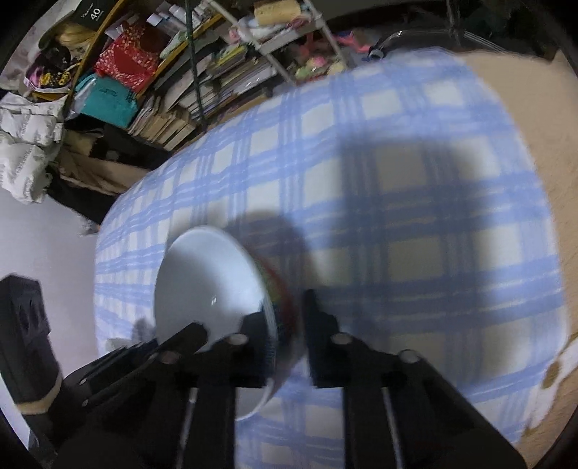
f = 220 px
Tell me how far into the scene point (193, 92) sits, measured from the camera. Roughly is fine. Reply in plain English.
Roughly 682 millimeters.
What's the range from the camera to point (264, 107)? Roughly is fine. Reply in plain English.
About 192 millimeters from the camera.
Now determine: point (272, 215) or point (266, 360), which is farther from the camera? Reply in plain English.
I'd go with point (272, 215).
